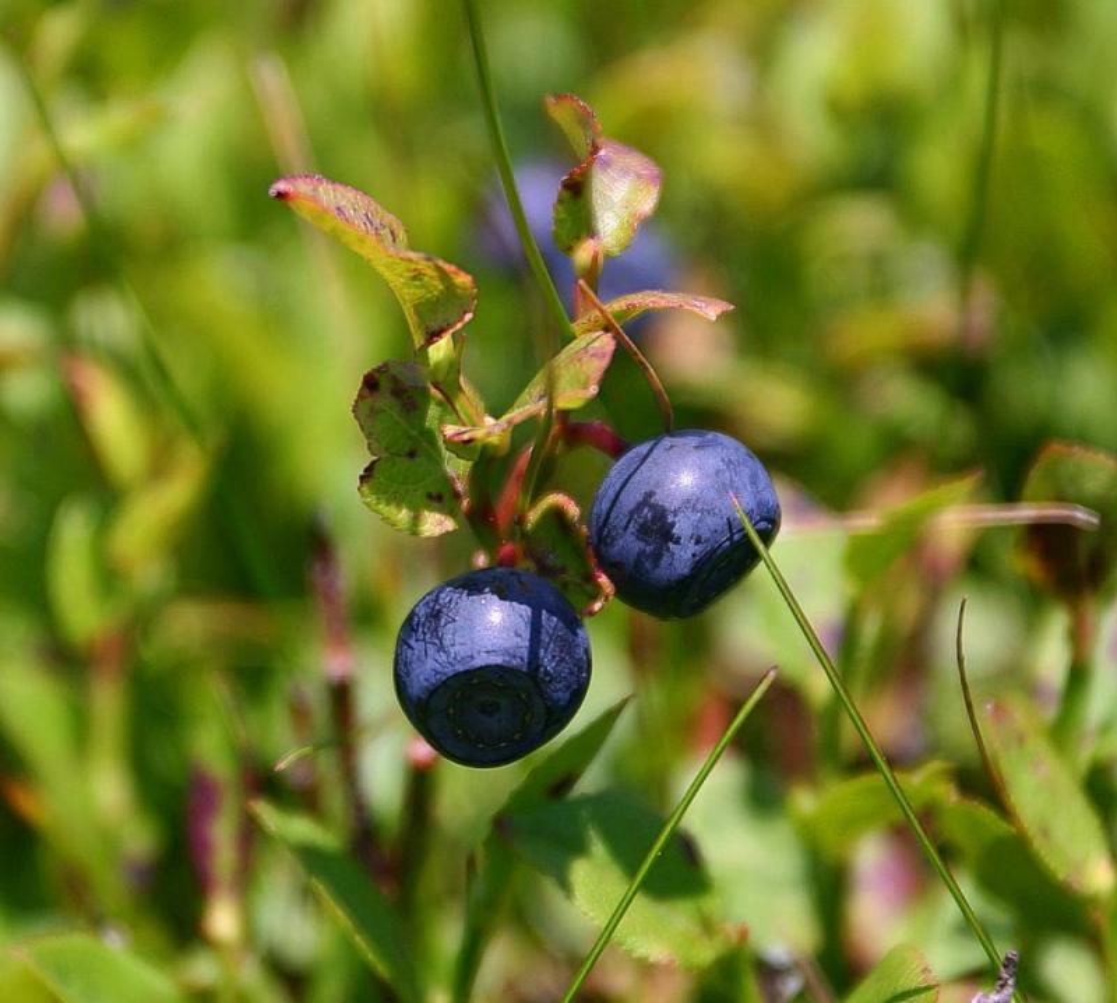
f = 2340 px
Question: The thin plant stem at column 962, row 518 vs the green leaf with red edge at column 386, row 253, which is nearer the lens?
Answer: The green leaf with red edge

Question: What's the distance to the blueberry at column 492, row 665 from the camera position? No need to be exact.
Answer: ~9 centimeters

